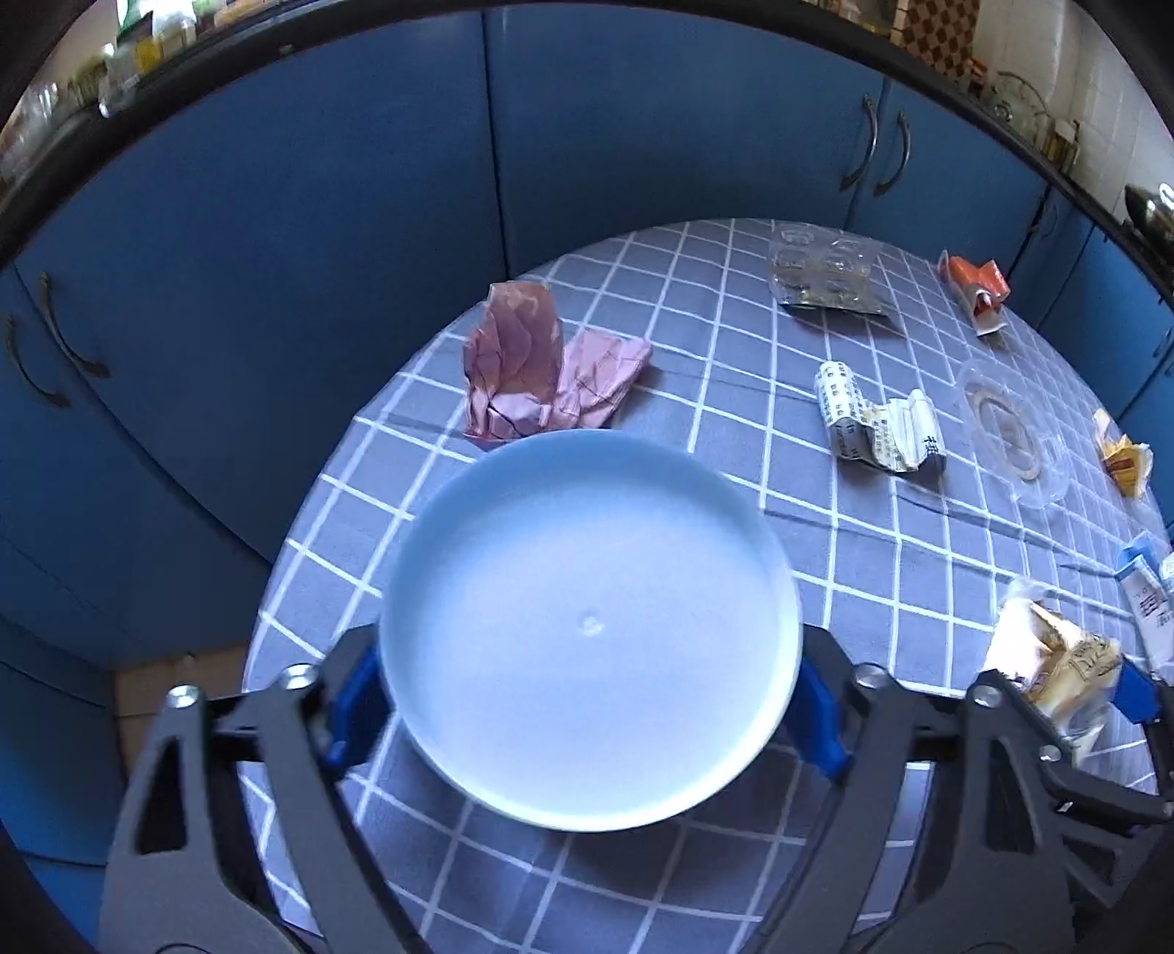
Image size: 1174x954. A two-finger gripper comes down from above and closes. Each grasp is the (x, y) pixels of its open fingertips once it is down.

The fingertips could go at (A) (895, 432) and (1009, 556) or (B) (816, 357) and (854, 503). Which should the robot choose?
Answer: B

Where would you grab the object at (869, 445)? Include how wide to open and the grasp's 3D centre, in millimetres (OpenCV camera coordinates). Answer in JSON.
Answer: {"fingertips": [[803, 373], [938, 500]], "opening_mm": 73, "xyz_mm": [108, -15, 146]}

